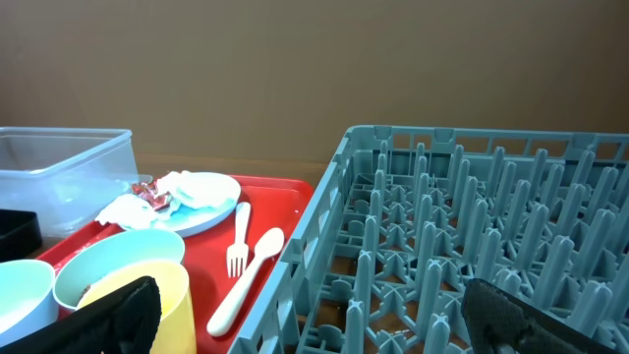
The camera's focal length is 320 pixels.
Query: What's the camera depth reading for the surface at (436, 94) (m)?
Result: 0.552 m
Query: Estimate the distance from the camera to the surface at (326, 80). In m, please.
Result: 0.583 m
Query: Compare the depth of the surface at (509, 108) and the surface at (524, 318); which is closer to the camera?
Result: The surface at (524, 318)
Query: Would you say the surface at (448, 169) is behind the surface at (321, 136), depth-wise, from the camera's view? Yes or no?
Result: No
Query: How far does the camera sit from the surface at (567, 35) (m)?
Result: 0.478 m
